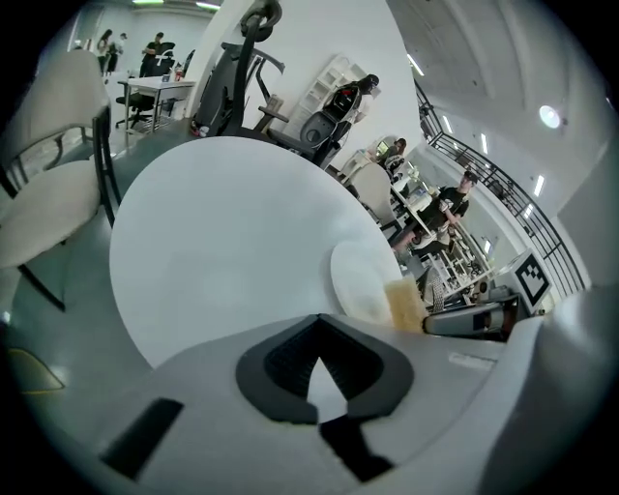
- How far back from the lens is the point at column 368, row 142, in millimeters? Return JSON.
- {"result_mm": 2478}
- Report the depth value at the point at column 275, row 189. I need it in millimeters. Return JSON.
- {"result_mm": 223}
- I'm trying to tell which is farther from the camera, the point at column 273, row 221 or the point at column 375, row 178. Return JSON.
- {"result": "point at column 375, row 178"}
- Which of these two is further from the camera: the point at column 407, row 310, the point at column 287, row 190? Return JSON.
- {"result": "point at column 287, row 190"}
- camera to the point at column 223, row 181 distance pls
I need it in millimeters. Return JSON.
- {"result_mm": 171}
- Can you estimate how far the point at column 273, row 221 is from the point at column 375, row 178, in millimeters? Return JSON.
- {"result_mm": 919}
